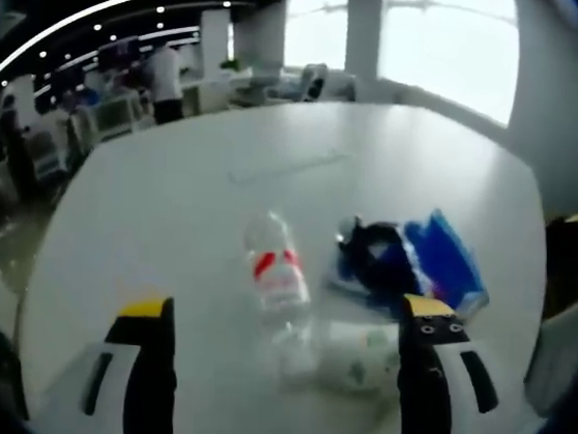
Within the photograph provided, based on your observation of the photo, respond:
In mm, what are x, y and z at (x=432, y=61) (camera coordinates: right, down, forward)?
(1565, -1638, 1531)

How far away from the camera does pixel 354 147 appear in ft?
1.816

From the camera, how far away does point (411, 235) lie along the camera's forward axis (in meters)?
0.233

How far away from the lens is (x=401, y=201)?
1.213ft

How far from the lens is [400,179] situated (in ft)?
1.422

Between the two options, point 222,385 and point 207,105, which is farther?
point 207,105

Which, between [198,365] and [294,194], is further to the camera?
[294,194]

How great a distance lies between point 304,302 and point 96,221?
0.379 meters

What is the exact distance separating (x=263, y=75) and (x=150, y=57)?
149.1 centimetres

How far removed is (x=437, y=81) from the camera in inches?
63.14

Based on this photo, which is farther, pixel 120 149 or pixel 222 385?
pixel 120 149

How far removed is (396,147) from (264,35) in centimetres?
508.7

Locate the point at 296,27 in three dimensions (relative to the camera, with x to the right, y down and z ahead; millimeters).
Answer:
(175, -3532, 2981)

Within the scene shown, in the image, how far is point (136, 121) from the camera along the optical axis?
5.200 ft

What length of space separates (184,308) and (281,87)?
8.847 feet

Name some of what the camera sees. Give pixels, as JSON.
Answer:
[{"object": "clear bottle", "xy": [275, 275]}]

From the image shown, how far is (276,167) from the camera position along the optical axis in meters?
0.444

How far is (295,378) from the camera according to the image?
0.510ft
